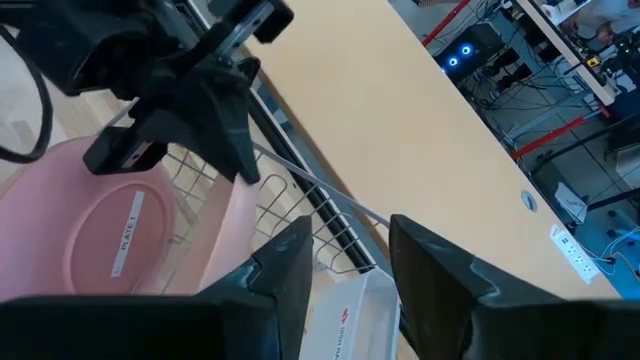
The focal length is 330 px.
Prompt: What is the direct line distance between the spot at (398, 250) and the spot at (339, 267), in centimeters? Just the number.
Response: 46.7

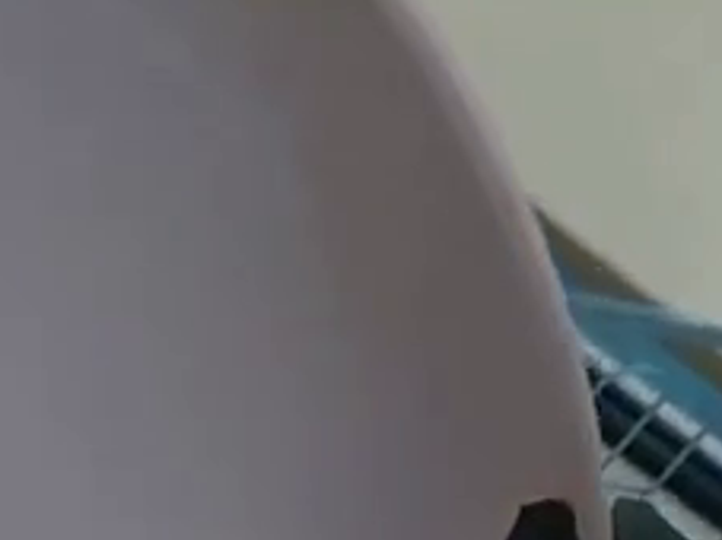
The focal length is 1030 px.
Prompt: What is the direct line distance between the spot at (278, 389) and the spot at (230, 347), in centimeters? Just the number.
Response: 0.8

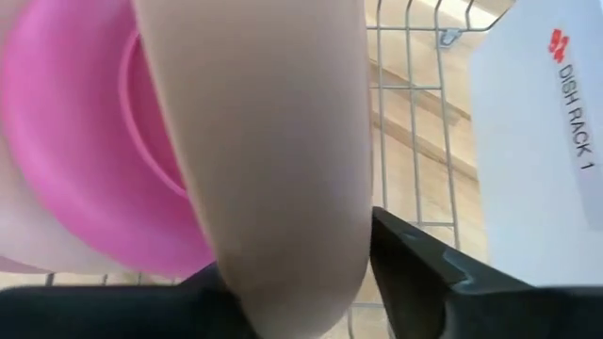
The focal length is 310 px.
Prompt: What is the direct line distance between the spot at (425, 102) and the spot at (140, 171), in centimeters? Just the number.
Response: 25.2

